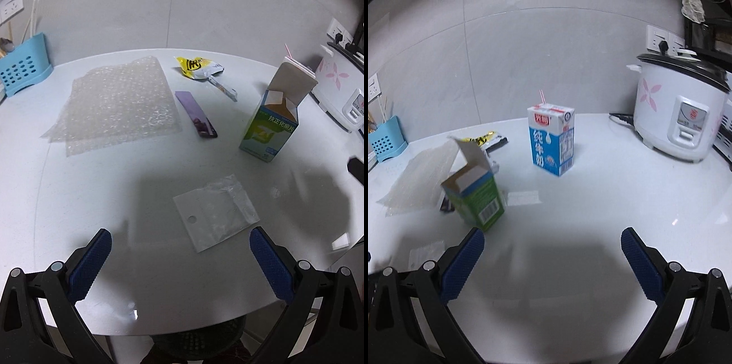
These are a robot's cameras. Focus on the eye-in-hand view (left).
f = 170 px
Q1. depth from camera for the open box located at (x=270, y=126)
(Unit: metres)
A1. 0.165 m

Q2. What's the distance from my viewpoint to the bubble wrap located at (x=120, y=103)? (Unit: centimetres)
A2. 23.3 cm

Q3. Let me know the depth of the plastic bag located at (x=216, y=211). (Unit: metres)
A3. 0.173 m

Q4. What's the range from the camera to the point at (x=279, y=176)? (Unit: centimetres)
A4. 20.5 cm

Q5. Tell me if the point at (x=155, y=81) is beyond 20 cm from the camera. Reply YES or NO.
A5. YES

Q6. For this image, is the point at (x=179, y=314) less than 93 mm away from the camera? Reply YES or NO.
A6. NO

